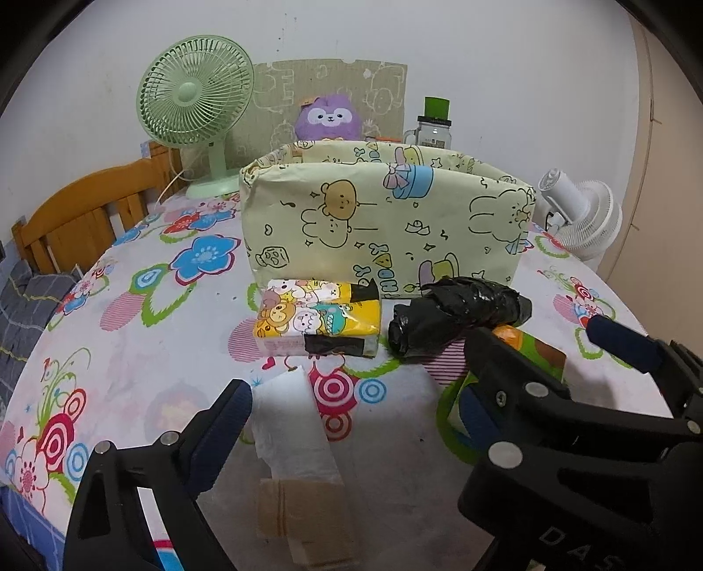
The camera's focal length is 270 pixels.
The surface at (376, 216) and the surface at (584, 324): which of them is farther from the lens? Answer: the surface at (584, 324)
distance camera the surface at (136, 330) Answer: about 0.164 meters
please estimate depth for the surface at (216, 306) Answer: about 0.187 meters
